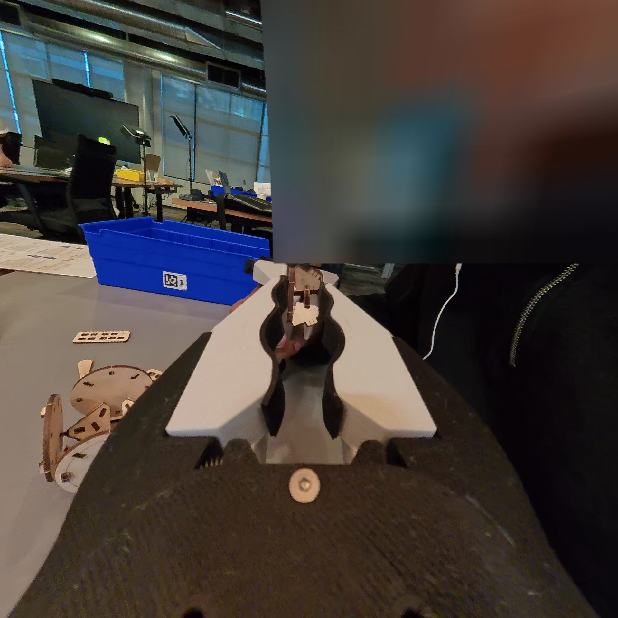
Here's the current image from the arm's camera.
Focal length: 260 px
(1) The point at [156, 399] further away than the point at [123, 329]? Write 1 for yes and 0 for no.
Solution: 0
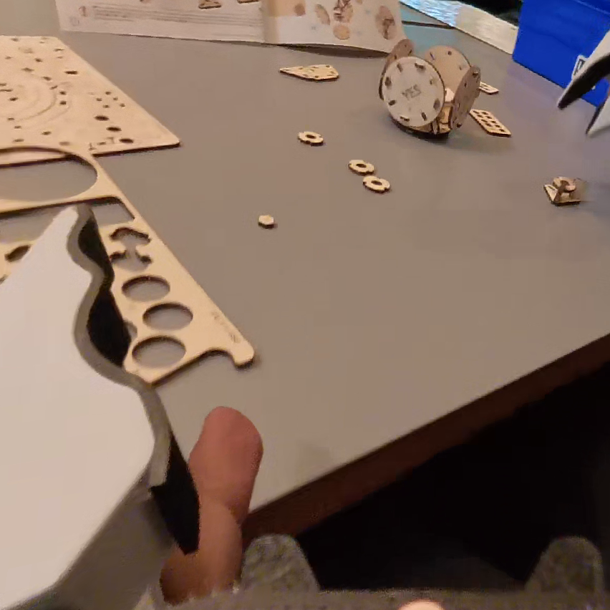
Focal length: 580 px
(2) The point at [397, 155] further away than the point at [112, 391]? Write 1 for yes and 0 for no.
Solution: 1
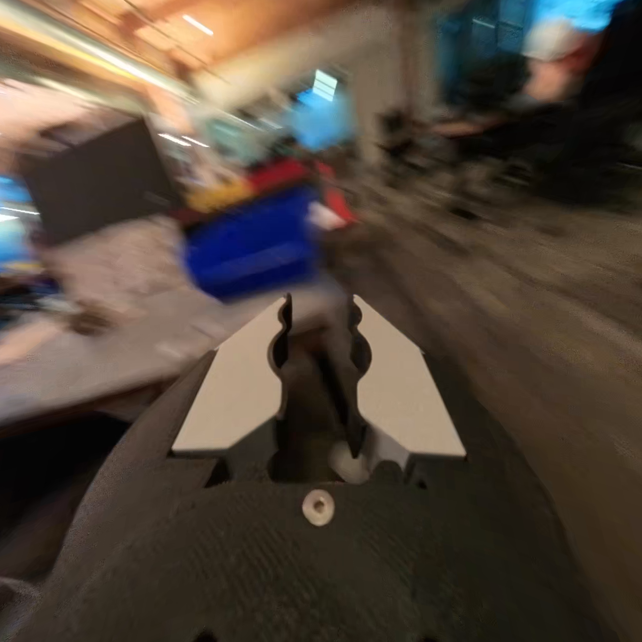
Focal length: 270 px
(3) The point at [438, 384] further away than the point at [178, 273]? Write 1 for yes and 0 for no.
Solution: 0
